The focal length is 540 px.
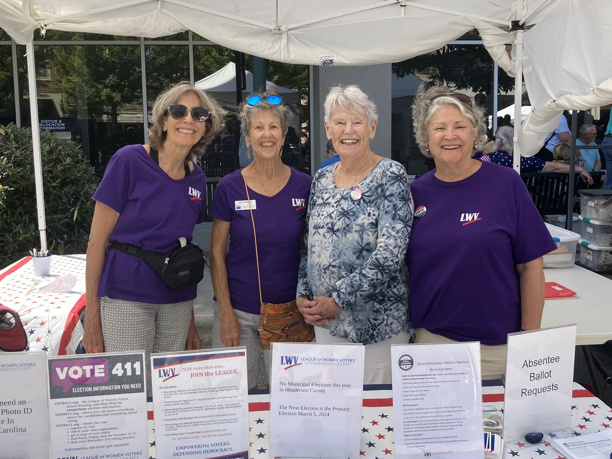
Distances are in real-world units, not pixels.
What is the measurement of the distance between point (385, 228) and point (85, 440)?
45.5 inches

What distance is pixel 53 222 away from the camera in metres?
4.99

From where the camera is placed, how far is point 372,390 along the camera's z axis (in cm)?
180

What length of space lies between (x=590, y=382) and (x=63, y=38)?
792 cm

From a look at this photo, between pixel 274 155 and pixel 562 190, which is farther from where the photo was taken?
pixel 562 190

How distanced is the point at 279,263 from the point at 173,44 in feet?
22.2

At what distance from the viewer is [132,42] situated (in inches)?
313

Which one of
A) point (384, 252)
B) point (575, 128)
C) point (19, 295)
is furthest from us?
point (575, 128)

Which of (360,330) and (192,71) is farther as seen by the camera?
(192,71)

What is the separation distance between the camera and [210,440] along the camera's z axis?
4.37ft

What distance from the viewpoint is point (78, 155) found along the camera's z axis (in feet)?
17.6

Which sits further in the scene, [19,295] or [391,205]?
[19,295]

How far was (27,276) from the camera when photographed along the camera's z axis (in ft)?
11.3

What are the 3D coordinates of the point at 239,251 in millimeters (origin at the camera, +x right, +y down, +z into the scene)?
(-277, 91, 2246)

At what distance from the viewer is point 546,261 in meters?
3.43

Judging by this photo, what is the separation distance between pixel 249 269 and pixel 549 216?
7.74 metres

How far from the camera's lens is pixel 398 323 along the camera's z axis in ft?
6.86

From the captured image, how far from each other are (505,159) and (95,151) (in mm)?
5838

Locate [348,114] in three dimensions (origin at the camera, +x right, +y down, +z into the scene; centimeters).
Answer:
(16, -44, 207)

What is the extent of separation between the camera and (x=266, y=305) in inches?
86.7

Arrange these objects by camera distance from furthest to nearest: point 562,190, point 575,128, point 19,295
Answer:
point 562,190
point 575,128
point 19,295

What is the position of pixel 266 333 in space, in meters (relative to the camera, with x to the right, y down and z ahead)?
(-0.16, 0.43, 2.21)

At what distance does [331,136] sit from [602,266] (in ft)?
13.8
